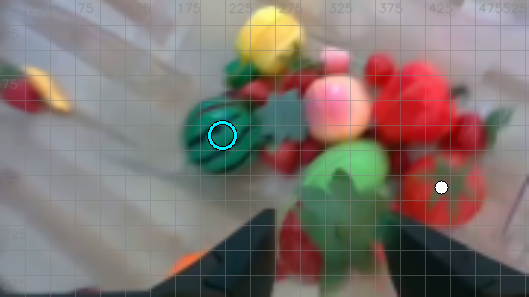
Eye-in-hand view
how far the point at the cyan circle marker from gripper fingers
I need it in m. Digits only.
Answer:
0.151
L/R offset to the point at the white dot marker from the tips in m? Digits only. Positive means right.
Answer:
0.077
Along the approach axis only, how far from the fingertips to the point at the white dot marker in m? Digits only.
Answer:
0.097
